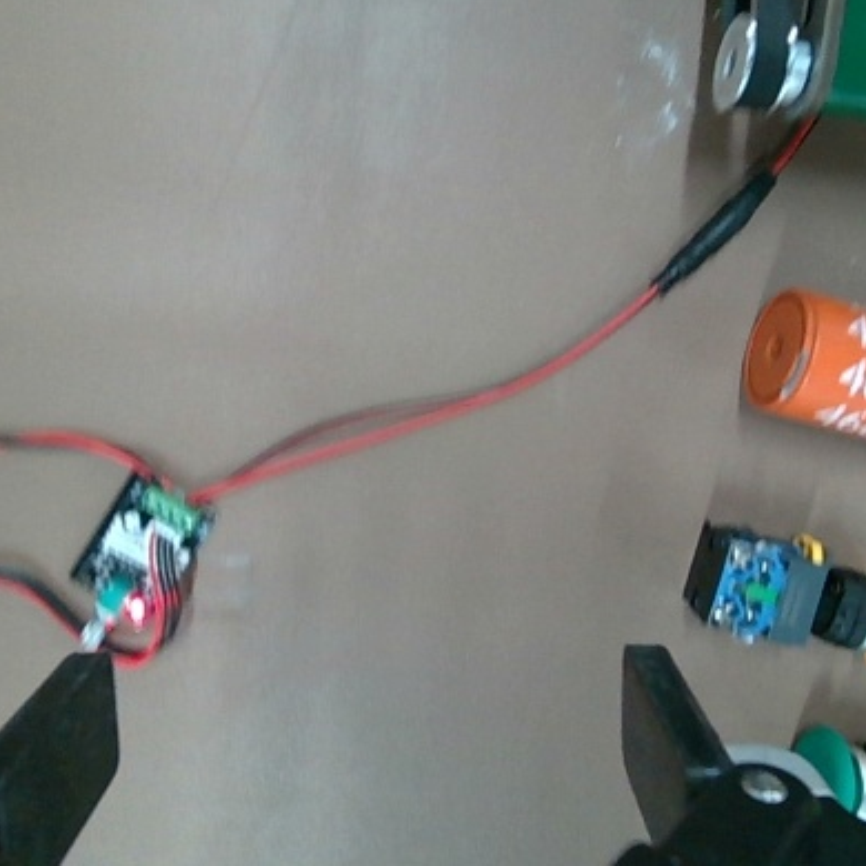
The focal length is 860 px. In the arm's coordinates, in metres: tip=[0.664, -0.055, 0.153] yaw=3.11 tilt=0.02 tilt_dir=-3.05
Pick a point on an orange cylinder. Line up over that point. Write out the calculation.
Orange cylinder: pixel (833, 365)
Going straight down, the gripper lands at: (392, 471)
Error right in the image ≈ 0.150 m
Error up in the image ≈ 0.041 m
Image right, in the arm's axes = (cos(yaw), sin(yaw)) = (cos(3.11), sin(3.11)) = (-1.000, 0.032)
Image up, in the arm's axes = (-sin(yaw), cos(yaw)) = (-0.032, -1.000)
Move = error right · image right + error up · image up = 0.150 · (-1.000, 0.032) + 0.041 · (-0.032, -1.000) = (-0.151, -0.036) m
Goal = tip + move = (0.664, -0.055) + (-0.151, -0.036) = (0.513, -0.091) m
Length of the move = √((-0.151)² + (-0.036)²) = 0.155 m
Lined up before moving (within 0.02 m)? 0.155 ≥ 0.02, so no
